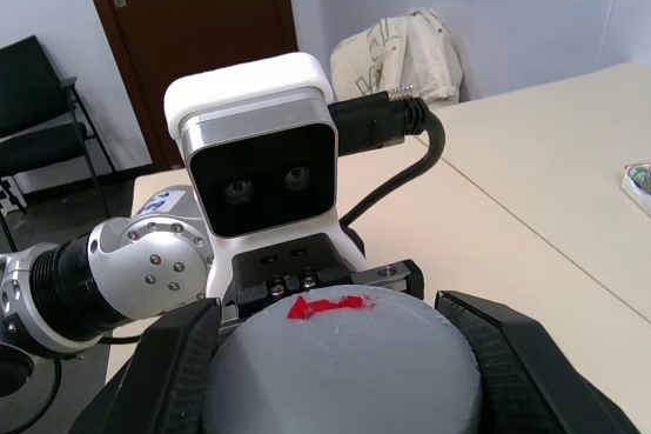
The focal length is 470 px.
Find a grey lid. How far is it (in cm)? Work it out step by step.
Position in the image: (341, 412)
Endpoints: (205, 409), (478, 409)
Span in the image = 478 − 205 = 273 px
Actual span ≈ 4.4 cm
Distance from the camera = focal length × actual span ÷ span in the image = 470 × 4.4 ÷ 273 = 7.6 cm
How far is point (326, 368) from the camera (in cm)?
7.9
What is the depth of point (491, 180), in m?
0.507
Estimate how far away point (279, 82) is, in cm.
12.7
